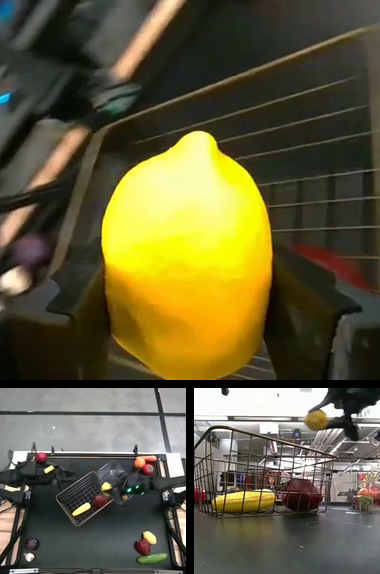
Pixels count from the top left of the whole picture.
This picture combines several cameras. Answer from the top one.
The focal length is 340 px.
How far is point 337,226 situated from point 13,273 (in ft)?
1.693

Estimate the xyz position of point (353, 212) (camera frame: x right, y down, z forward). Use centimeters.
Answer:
(13.8, 1.9, 30.4)

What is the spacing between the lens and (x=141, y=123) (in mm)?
355

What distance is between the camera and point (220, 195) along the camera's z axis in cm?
8.0

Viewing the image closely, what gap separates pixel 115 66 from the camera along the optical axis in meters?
0.730

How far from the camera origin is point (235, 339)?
3.19 inches

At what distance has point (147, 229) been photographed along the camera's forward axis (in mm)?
79

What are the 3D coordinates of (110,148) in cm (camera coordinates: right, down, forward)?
(-9.2, -4.8, 38.8)

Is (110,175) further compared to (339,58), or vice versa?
(110,175)

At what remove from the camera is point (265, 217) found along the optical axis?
0.292 feet

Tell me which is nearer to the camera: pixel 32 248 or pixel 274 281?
pixel 274 281

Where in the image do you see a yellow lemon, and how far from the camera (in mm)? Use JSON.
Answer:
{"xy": [189, 253], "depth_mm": 77}

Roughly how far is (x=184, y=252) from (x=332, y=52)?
8.56 inches

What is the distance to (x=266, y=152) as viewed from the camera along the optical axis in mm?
361

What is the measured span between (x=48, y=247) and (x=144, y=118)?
1.080 feet

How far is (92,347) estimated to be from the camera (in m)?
0.068

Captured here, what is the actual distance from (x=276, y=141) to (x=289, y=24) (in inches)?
8.02

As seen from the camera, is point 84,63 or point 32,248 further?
point 84,63
